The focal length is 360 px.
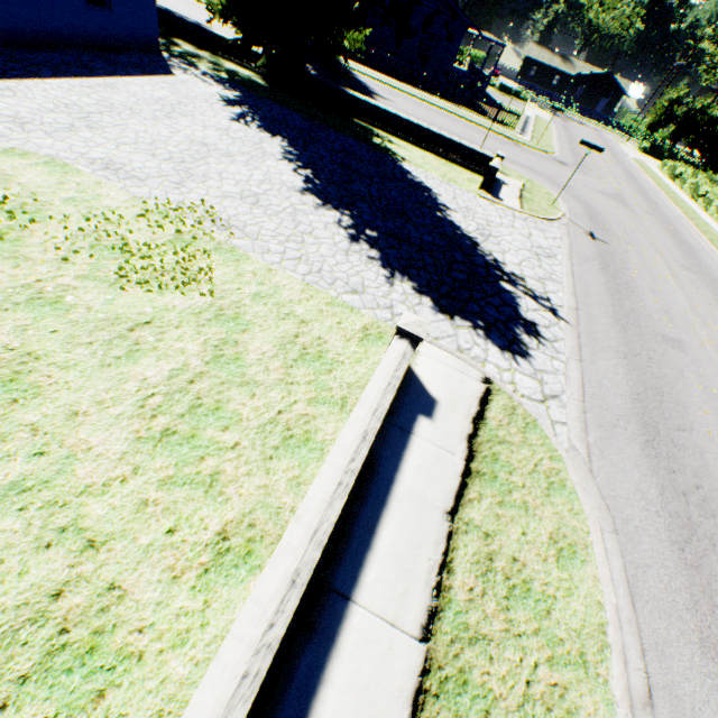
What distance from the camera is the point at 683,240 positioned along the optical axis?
1900cm

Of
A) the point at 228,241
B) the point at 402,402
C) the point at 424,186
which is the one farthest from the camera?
the point at 424,186

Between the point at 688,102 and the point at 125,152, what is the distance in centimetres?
6481

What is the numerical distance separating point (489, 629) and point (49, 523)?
4381 millimetres

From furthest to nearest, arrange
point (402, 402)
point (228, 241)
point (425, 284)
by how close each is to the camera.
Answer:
point (425, 284), point (228, 241), point (402, 402)

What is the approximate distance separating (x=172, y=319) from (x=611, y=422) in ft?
25.7

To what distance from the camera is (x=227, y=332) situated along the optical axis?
552 centimetres

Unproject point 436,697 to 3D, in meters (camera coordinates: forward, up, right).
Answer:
(3.17, -2.99, 0.69)

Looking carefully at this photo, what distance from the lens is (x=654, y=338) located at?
9711mm

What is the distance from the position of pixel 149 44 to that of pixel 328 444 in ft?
63.1

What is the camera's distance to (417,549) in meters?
4.01

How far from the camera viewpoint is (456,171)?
51.0 feet

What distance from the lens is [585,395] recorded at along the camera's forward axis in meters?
7.01

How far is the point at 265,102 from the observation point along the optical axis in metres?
14.4

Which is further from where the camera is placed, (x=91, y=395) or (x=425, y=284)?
(x=425, y=284)

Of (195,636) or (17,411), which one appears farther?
(17,411)

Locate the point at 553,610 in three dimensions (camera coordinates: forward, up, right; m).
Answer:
(3.97, -2.78, 2.15)

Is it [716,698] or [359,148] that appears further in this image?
[359,148]

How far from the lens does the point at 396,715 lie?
9.92 feet

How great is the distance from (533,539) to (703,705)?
86.9 inches

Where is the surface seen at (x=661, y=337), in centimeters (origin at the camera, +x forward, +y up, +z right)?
(989, 60, 833)

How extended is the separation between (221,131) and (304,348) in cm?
918

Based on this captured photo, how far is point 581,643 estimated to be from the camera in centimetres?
382
